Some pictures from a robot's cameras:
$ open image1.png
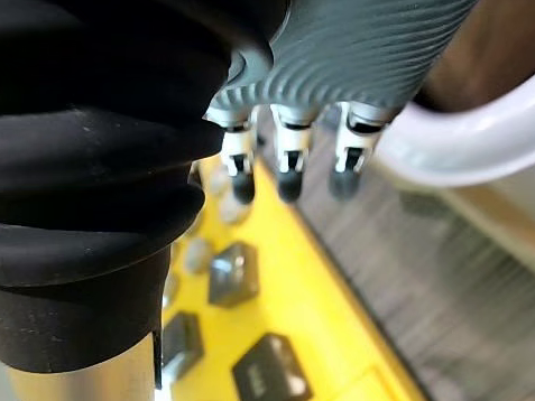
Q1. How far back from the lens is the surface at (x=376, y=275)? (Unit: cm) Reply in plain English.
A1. The depth of the surface at (x=376, y=275) is 71.9 centimeters.

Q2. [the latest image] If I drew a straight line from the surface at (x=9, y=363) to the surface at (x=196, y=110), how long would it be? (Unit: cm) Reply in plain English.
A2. Taking depth into account, the surface at (x=9, y=363) and the surface at (x=196, y=110) are 6.2 centimeters apart.

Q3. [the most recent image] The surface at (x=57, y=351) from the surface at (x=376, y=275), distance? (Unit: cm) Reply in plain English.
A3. distance from the surface at (x=57, y=351) to the surface at (x=376, y=275) is roughly 72.1 centimeters

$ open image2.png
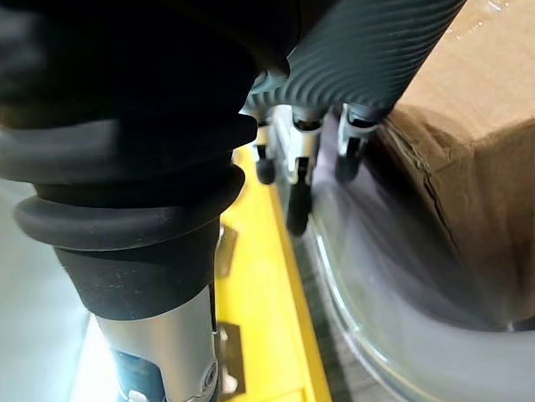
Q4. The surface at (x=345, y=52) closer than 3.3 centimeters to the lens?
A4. Nope.

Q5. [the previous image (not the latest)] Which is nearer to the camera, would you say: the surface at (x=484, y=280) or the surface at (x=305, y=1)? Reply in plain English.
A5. Of the surface at (x=484, y=280) and the surface at (x=305, y=1), the shallower in depth is the surface at (x=305, y=1).

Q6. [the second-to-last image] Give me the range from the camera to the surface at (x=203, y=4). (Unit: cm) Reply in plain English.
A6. Measured from the camera, the surface at (x=203, y=4) is 5.4 centimeters away.

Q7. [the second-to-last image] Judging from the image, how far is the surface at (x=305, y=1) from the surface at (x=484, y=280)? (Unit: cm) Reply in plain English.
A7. The vector from the surface at (x=305, y=1) to the surface at (x=484, y=280) has a length of 64.5 centimeters.

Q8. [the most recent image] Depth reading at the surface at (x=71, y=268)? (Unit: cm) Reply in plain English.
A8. The distance from the camera to the surface at (x=71, y=268) is 6.2 centimeters.

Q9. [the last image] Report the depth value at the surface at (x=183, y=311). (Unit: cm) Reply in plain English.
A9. The surface at (x=183, y=311) appears at a camera distance of 7.0 centimeters.

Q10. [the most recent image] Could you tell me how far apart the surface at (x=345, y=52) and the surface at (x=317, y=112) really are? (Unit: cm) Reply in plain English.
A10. The vector from the surface at (x=345, y=52) to the surface at (x=317, y=112) has a length of 3.3 centimeters.

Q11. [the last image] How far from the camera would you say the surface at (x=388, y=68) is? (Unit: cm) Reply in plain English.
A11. The surface at (x=388, y=68) is at a depth of 8.3 centimeters.

